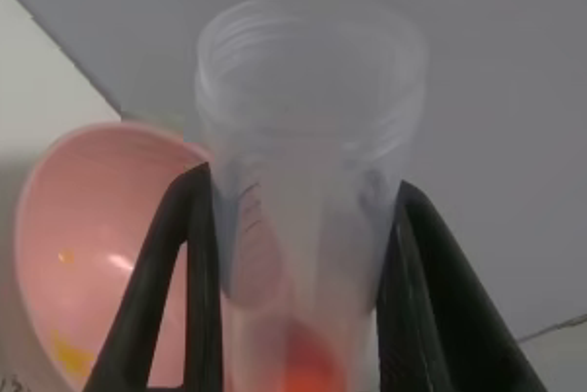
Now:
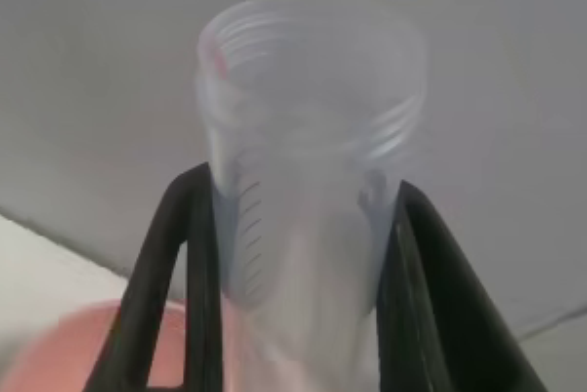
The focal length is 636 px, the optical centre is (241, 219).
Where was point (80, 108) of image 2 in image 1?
out of view
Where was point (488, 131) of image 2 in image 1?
[531, 98]
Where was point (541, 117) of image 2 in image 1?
[580, 95]
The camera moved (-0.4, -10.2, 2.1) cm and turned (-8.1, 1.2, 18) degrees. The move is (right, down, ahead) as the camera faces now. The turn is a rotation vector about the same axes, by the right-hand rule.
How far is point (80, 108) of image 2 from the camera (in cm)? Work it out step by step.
In image 1: out of view, so can't triangulate
Estimated depth ~ 29.7 cm
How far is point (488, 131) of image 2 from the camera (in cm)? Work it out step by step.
In image 1: (531, 98)
Lens distortion: small
With the camera's turn undone = (531, 98) rotated by (8.1, -1.2, -18) degrees = (461, -82)
Shift in y = -82 - 131 = -213 px
Pixels from centre = -82 - 219 = -301 px
Depth = (focal length * move down - pixels from centre * move ahead) / shift = (636 * (-10.2) - (-301) * 2.1) / (-213) = (-6487.2 - (-632.1)) / (-213) = -5855.1 / (-213) = 27.5 cm
